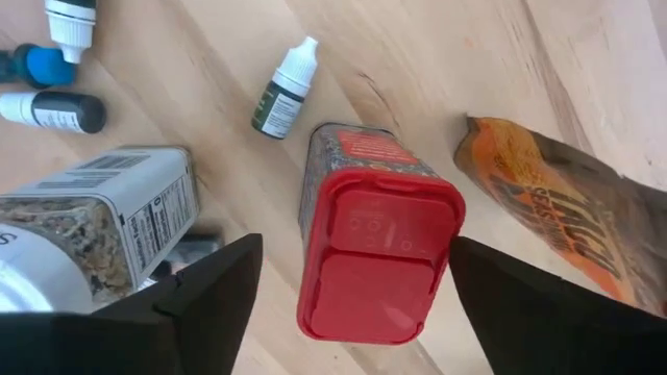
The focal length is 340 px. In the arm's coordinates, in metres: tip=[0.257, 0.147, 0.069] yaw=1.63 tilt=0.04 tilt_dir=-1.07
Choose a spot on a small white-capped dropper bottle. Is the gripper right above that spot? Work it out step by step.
Small white-capped dropper bottle: pixel (283, 88)
Spot straight below the gripper: (363, 246)
Offset right in the image ≈ -0.035 m
Offset up in the image ≈ 0.043 m
Image right, in the arm's axes = (cos(yaw), sin(yaw)) = (cos(1.63), sin(1.63)) = (-0.059, 0.998)
Image up, in the arm's axes = (-sin(yaw), cos(yaw)) = (-0.998, -0.059)
Move = offset right · image right + offset up · image up = -0.035 · (-0.059, 0.998) + 0.043 · (-0.998, -0.059) = (-0.041, -0.037) m
New position = tip + move = (0.257, 0.147) + (-0.041, -0.037) = (0.216, 0.110) m
Length of the move = √((-0.041)² + (-0.037)²) = 0.055 m
Lined up (within 0.02 m)? 0.055 ≥ 0.02, so no
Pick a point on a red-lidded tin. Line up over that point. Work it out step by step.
Red-lidded tin: pixel (374, 255)
Spot straight below the gripper: (363, 246)
Offset right in the image ≈ 0.004 m
Offset up in the image ≈ -0.003 m
Image right, in the arm's axes = (cos(yaw), sin(yaw)) = (cos(1.63), sin(1.63)) = (-0.059, 0.998)
Image up, in the arm's axes = (-sin(yaw), cos(yaw)) = (-0.998, -0.059)
Move = offset right · image right + offset up · image up = 0.004 · (-0.059, 0.998) + (-0.003) · (-0.998, -0.059) = (0.003, 0.004) m
New position = tip + move = (0.257, 0.147) + (0.003, 0.004) = (0.260, 0.151) m
Length of the move = √(0.003² + 0.004²) = 0.005 m
Lined up already (within 0.02 m)? 0.005 < 0.02, so yes
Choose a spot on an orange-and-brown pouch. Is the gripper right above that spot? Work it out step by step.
Orange-and-brown pouch: pixel (568, 225)
Spot straight below the gripper: (363, 246)
Offset right in the image ≈ 0.065 m
Offset up in the image ≈ 0.008 m
Image right, in the arm's axes = (cos(yaw), sin(yaw)) = (cos(1.63), sin(1.63)) = (-0.059, 0.998)
Image up, in the arm's axes = (-sin(yaw), cos(yaw)) = (-0.998, -0.059)
Move = offset right · image right + offset up · image up = 0.065 · (-0.059, 0.998) + 0.008 · (-0.998, -0.059) = (-0.012, 0.064) m
New position = tip + move = (0.257, 0.147) + (-0.012, 0.064) = (0.245, 0.211) m
Length of the move = √((-0.012)² + 0.064²) = 0.065 m
Lined up (within 0.02 m)? 0.065 ≥ 0.02, so no
